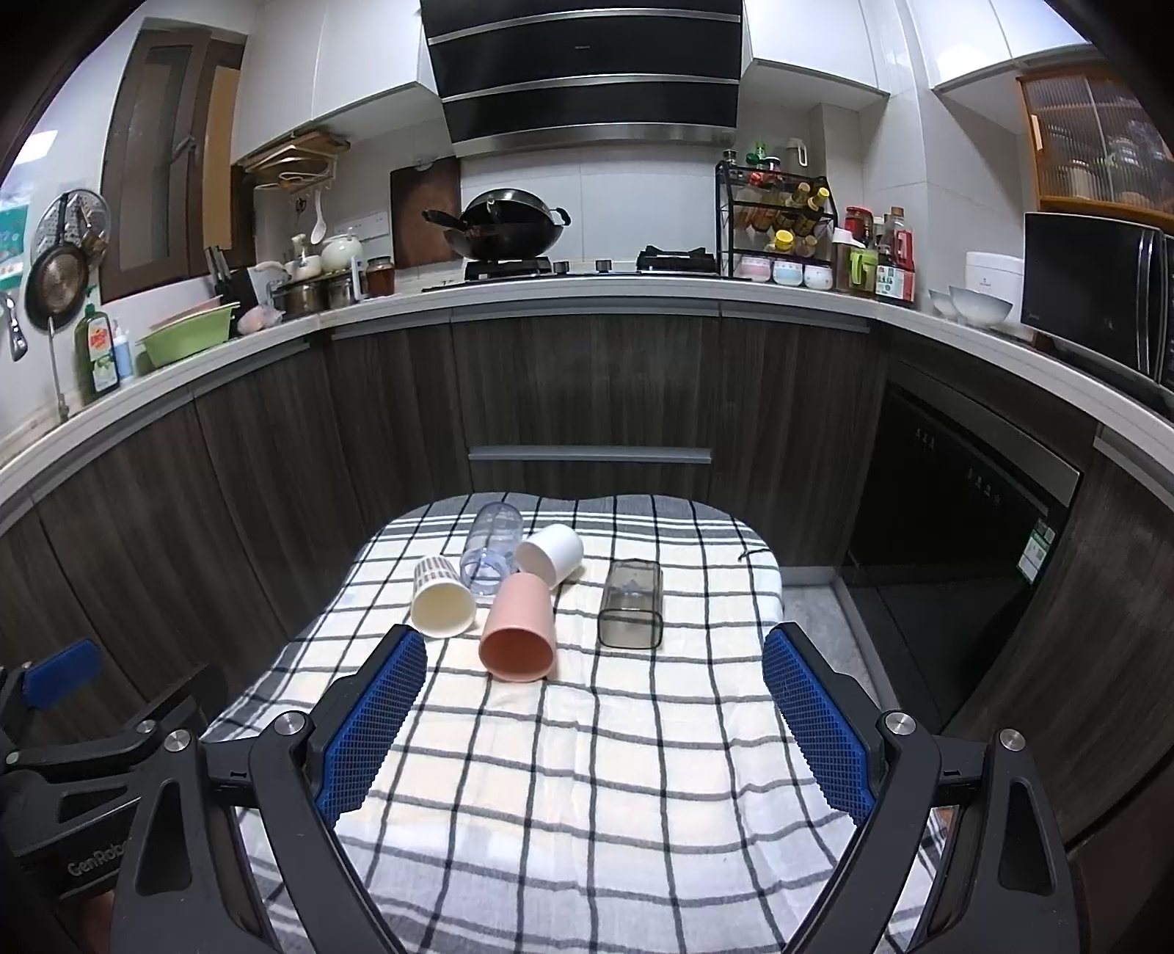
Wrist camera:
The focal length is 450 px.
Input: Not the length, the width: how wide is the pink cup at (515, 650)?
Output: about 6.6 cm
Input: I need the actual distance from the white cup at (552, 555) to the pink cup at (515, 650), not the on-screen one.
Output: about 12.6 cm
Input: From where this photo was taken, how far away is the white cup at (552, 555)?
Output: about 52.0 cm
